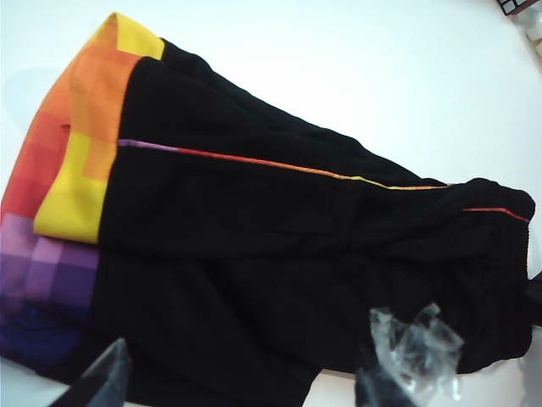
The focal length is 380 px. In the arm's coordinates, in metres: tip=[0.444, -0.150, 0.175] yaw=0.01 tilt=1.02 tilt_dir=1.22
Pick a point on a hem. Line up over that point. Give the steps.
Hem: pixel (63, 196)
Where the gripper would land: (131, 365)
Gap right in the picture ~ -0.049 m
Gap up in the picture ~ 0.080 m
Picture right, in the arm's axes = (cos(yaw), sin(yaw)) = (cos(0.01), sin(0.01)) = (1.000, 0.010)
Picture up, in the arm's axes = (-sin(yaw), cos(yaw)) = (-0.010, 1.000)
Move = gap right * picture right + gap up * picture up = -0.049 * (1.000, 0.010) + 0.080 * (-0.010, 1.000) = (-0.050, 0.080) m
Goal = tip + move = (0.444, -0.150) + (-0.050, 0.080) = (0.394, -0.070) m
Distance to move = sqrt((-0.050)**2 + 0.080**2) = 0.094 m
Lined up before the move (within 0.02 m)? 0.094 >= 0.02, so no
